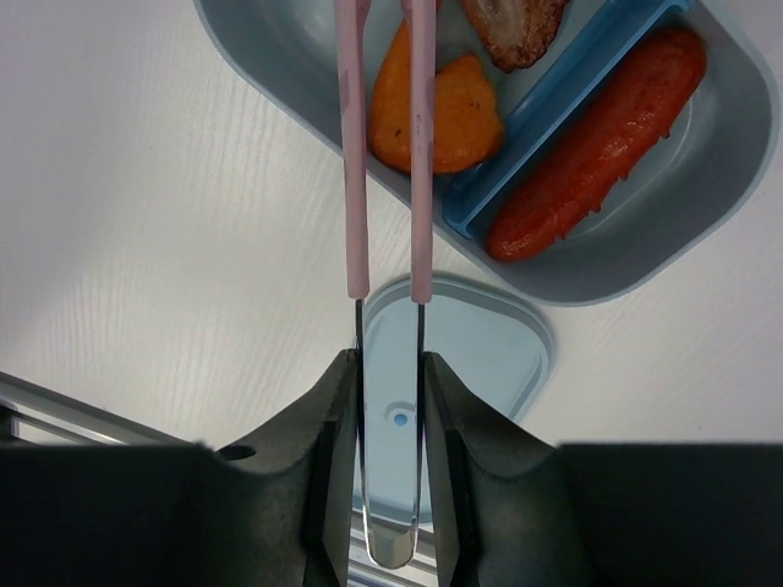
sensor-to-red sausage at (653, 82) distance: 6in
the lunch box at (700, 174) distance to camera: 7in
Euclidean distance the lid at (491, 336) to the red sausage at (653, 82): 5in
